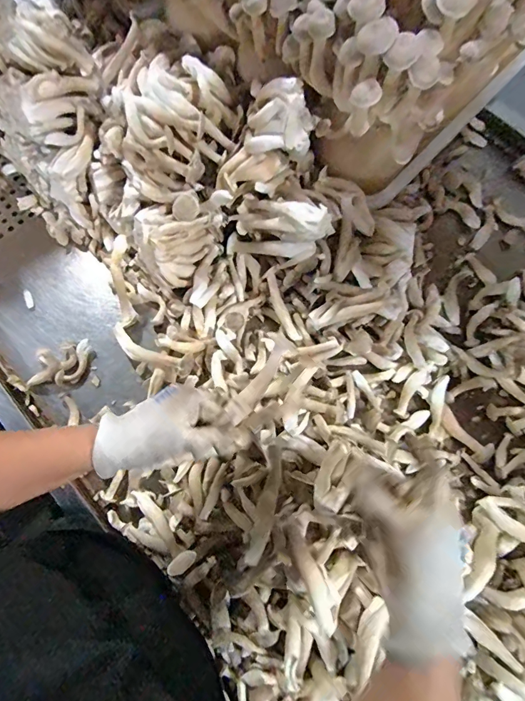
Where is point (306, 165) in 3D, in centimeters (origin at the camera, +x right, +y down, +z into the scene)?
(5.5, -24.0, 53.8)

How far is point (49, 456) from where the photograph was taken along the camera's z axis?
1.060ft

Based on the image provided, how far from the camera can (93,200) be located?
57.9 cm

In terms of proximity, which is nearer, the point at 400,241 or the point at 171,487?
the point at 171,487

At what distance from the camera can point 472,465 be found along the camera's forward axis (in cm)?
53.0

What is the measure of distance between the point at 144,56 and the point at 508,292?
58.9cm

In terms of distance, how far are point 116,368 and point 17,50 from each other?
1.467 ft

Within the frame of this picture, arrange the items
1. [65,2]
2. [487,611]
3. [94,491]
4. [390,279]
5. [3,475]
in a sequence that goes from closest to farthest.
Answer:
[3,475] → [487,611] → [94,491] → [390,279] → [65,2]

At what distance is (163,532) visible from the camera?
17.67 inches

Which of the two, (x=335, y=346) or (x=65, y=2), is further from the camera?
(x=65, y=2)

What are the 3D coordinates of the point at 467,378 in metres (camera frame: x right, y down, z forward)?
(0.281, 0.042, 0.570)

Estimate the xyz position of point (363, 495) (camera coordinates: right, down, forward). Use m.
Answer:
(0.078, 0.114, 0.308)

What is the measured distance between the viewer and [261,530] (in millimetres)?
399

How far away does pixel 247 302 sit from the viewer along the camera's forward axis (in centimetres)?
56.8

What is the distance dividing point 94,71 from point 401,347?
1.879 feet

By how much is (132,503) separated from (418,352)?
1.396 feet

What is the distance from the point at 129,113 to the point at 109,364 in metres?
0.322

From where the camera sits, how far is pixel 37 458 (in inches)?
12.56

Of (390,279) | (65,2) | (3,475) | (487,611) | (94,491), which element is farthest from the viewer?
(65,2)

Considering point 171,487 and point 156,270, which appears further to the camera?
point 156,270

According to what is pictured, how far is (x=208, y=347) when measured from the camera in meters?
0.531

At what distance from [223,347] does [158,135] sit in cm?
26.5

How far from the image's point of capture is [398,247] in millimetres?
548
